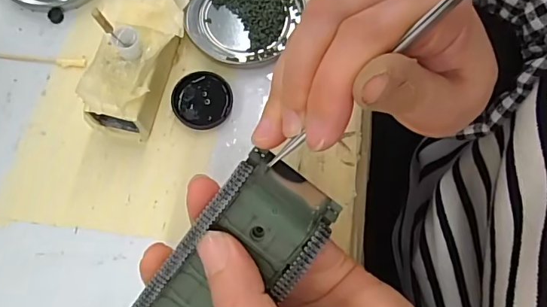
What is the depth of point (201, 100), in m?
0.269
